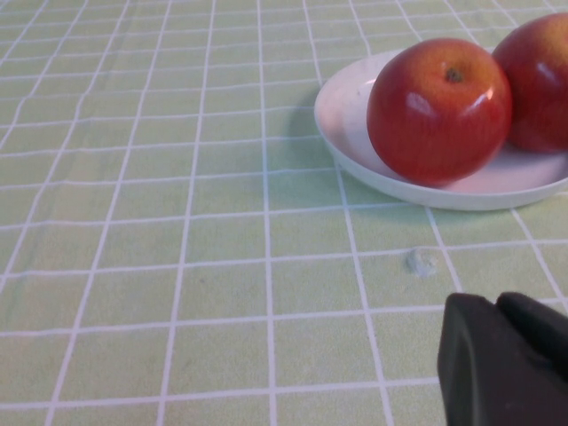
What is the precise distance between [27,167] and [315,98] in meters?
0.217

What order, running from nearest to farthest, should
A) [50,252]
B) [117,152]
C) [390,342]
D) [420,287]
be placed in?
[390,342]
[420,287]
[50,252]
[117,152]

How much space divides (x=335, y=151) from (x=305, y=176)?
0.087 ft

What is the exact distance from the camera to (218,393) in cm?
23.7

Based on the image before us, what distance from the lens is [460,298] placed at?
0.355 ft

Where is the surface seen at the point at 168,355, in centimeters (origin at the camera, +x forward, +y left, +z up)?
(25.3, 5.3, -6.4)

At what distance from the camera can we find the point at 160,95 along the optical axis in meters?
0.440

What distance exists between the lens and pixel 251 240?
308 millimetres

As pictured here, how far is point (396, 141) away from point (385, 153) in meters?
0.016

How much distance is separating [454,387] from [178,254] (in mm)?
221

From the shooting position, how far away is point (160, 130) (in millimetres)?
401

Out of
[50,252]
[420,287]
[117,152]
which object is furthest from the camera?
[117,152]

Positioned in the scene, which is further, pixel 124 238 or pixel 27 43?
pixel 27 43

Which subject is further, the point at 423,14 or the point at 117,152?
the point at 423,14

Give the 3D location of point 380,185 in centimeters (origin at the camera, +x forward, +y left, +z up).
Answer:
(32.1, -6.0, 2.0)

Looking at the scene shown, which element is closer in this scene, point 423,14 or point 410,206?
point 410,206

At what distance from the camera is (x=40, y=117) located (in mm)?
423

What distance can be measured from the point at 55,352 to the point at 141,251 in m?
0.072

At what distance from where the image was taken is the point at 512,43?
320 mm

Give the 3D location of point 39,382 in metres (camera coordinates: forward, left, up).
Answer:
(0.247, 0.110, -0.074)

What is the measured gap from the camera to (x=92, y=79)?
46.6 cm

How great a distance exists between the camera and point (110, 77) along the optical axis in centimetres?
46.7

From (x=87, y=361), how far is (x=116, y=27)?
1.305 feet
